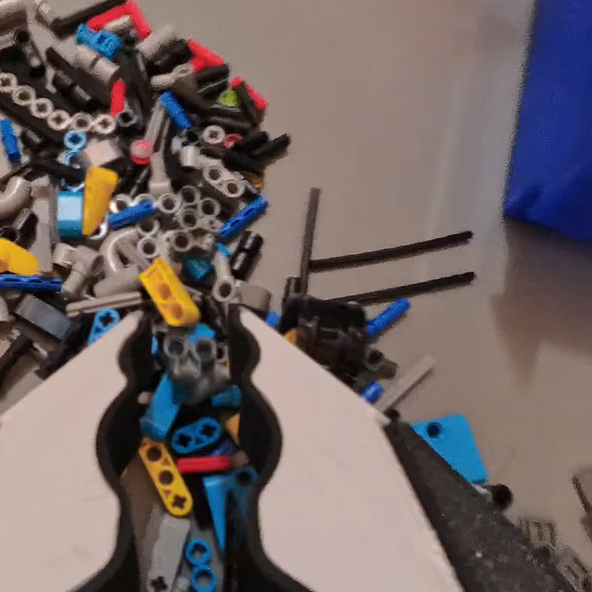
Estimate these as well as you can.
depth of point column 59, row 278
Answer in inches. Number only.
6.5
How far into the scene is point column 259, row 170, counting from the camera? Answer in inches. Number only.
8.0
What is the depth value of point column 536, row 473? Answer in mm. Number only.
197
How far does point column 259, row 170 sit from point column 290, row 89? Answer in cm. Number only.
4.4
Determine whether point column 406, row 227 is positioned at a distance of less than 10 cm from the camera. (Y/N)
N
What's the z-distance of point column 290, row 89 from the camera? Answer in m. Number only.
0.229
